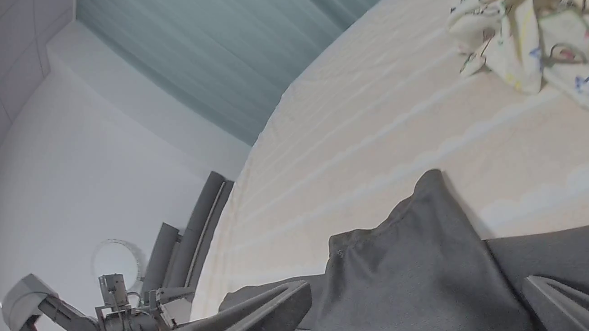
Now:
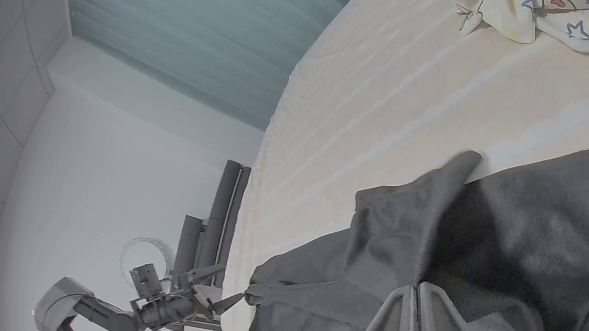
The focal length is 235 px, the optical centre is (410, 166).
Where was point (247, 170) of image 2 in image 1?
[230, 184]
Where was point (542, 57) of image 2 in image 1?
[548, 111]
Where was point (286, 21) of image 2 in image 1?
[285, 39]
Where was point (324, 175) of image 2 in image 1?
[305, 208]
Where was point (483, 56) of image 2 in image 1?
[483, 103]
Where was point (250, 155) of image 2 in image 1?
[234, 170]
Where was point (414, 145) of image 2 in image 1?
[403, 192]
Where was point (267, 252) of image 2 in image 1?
[240, 279]
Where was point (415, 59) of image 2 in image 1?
[411, 97]
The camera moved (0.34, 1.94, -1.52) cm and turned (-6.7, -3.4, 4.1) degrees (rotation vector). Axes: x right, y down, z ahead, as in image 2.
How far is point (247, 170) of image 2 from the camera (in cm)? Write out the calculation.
Match in image 1: (230, 184)
Lens distortion: too large to triangulate
Estimated depth: about 205.7 cm
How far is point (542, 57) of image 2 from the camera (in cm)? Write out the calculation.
Match in image 1: (548, 111)
Lens distortion: too large to triangulate
Estimated depth: about 15.8 cm
